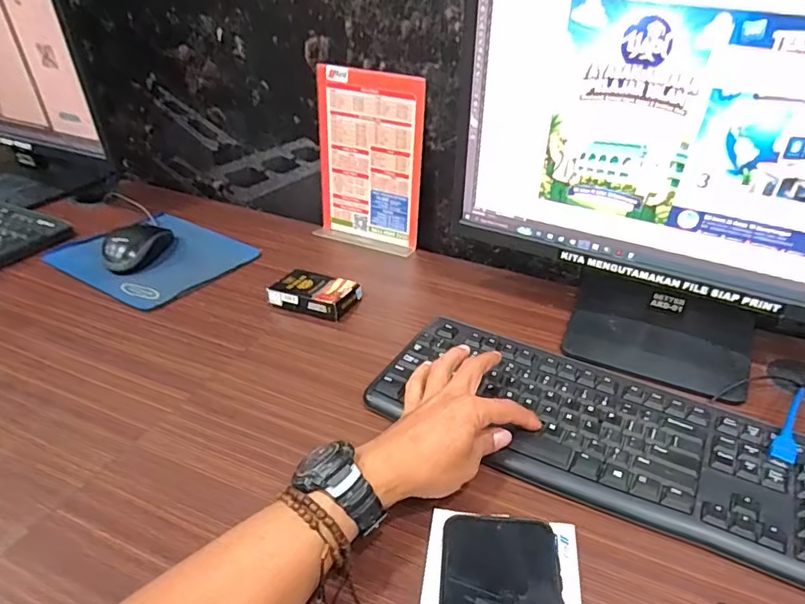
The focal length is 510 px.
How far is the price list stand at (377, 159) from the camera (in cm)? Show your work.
Endpoints: (374, 70), (365, 247)
Physical span ≈ 23.7 cm
Span in pixels = √((374 - 365)² + (247 - 70)²) = 177 px
Distance from the camera = focal length × physical span / span in pixels = 510 × 23.7 / 177 = 68.3 cm
